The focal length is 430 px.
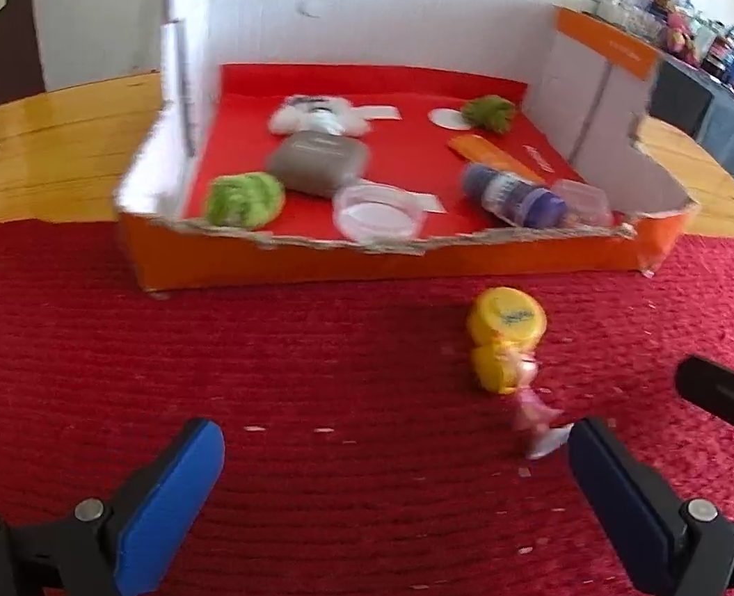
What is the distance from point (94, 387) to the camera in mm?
139

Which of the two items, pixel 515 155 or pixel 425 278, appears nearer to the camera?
pixel 425 278

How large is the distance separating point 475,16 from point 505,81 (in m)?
0.065

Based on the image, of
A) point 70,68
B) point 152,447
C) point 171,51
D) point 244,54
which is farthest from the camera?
point 70,68

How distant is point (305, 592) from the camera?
0.105m

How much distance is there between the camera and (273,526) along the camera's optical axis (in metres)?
0.118

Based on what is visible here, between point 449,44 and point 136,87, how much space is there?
0.291 metres

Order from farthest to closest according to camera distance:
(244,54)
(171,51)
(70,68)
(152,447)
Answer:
(70,68), (244,54), (171,51), (152,447)

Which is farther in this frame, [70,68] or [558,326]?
[70,68]

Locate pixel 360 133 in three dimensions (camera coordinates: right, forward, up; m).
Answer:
(-0.005, 0.268, 0.110)

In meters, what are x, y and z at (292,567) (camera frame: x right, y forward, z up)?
(-0.024, 0.110, -0.083)

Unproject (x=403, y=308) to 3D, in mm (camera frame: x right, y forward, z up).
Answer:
(16, 182, -5)

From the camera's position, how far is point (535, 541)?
0.120 meters

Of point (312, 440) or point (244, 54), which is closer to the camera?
point (312, 440)

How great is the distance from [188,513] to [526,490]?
11.2cm

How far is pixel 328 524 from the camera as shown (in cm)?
12.1

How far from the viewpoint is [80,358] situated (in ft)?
0.479

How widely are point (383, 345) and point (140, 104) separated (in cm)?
30.7

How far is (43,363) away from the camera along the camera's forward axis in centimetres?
14.1

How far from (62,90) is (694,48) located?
155.0 cm

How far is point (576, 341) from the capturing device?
0.589ft

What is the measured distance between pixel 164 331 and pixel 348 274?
0.082 metres

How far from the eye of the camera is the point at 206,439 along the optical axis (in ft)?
0.322
